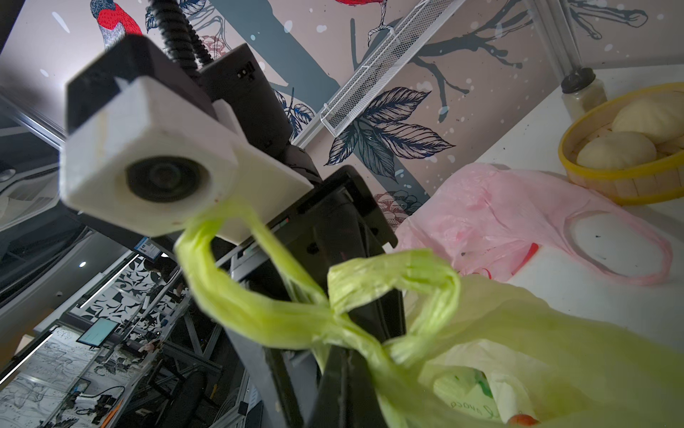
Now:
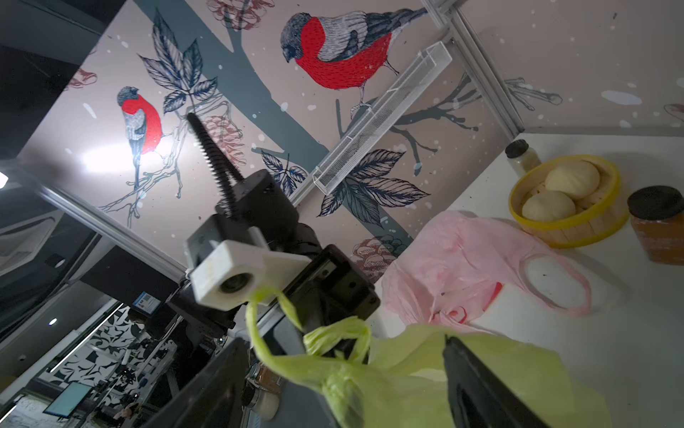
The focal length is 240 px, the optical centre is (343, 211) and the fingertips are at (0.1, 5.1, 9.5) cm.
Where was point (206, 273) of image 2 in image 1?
[92, 139]
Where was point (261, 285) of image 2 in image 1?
[226, 201]
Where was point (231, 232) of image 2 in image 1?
[166, 76]
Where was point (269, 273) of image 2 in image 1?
[243, 181]
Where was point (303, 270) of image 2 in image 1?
[301, 198]
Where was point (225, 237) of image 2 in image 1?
[145, 74]
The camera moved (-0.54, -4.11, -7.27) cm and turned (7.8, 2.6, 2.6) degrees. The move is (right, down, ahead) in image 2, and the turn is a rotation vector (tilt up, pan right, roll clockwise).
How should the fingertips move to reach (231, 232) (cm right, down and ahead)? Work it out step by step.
Same point in image 1: (166, 76)
Lens distortion: small
Without the rotation = (166, 76) rotated by (-7.8, -2.6, -2.6) degrees = (155, 120)
Parallax in y = 120 - 232 = -112 px
Pixels from centre = 120 - 211 = -91 px
Depth = (focal length * move down - pixels from centre * move ahead) / parallax = (240 * (-4.11) - (-91) * (-7.27)) / (-112) = (-986.4 - 661.57) / (-112) = -1647.97 / (-112) = 14.7 cm
Right of the camera = (x - centre x) * depth / focal length = (231 - 343) * 14.7 / 240 = -6.9 cm
Down from the camera = (y - centre y) * depth / focal length = (232 - 211) * 14.7 / 240 = 1.3 cm
Offset = (right, down, depth) - fingertips = (-6.9, 1.3, 14.7) - (0.1, 5.1, 9.5) = (-7.0, -3.8, 5.2) cm
If I closed now, would that point be between the fingertips? no
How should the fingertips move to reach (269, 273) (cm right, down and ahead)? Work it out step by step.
Same point in image 1: (243, 181)
Lens distortion: small
Without the rotation = (243, 181) rotated by (-7.8, -2.6, -2.6) degrees = (230, 218)
Parallax in y = 218 - 273 = -55 px
Pixels from centre = 218 - 211 = 7 px
Depth = (focal length * move down - pixels from centre * move ahead) / parallax = (240 * (-4.11) - 7 * (-7.27)) / (-55) = (-986.4 - (-50.89)) / (-55) = -935.51 / (-55) = 17.0 cm
Right of the camera: about -5.2 cm
Down from the camera: about 4.1 cm
Offset = (right, down, depth) - fingertips = (-5.2, 4.1, 17.0) - (0.1, 5.1, 9.5) = (-5.3, -1.0, 7.5) cm
If I closed now, would that point be between the fingertips? no
